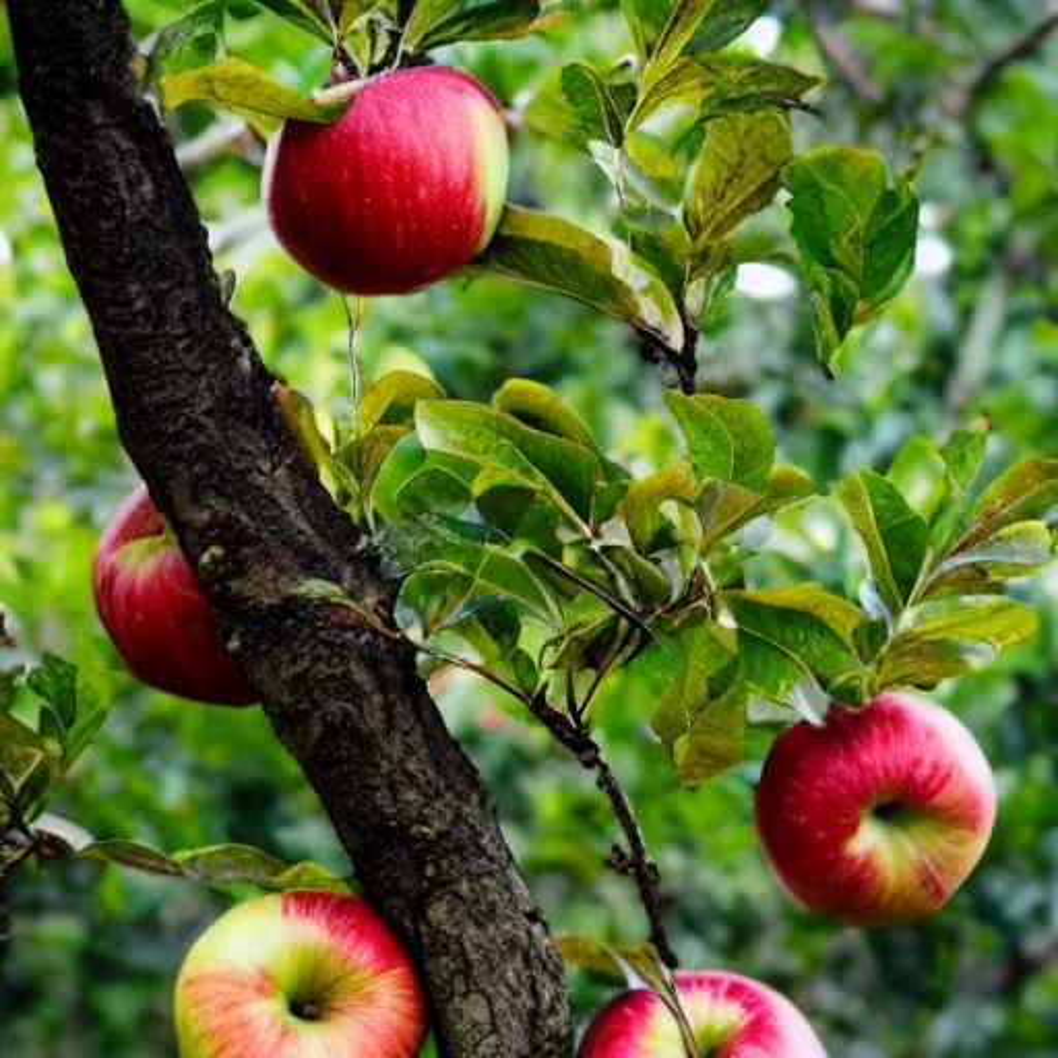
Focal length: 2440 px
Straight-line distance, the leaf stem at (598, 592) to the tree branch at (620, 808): 7 centimetres.
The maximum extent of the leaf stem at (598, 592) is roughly 4 centimetres.
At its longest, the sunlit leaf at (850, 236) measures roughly 7 centimetres.
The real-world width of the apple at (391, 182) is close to 8 centimetres.
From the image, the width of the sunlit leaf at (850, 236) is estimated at 4 centimetres.
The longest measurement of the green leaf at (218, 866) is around 9 centimetres.
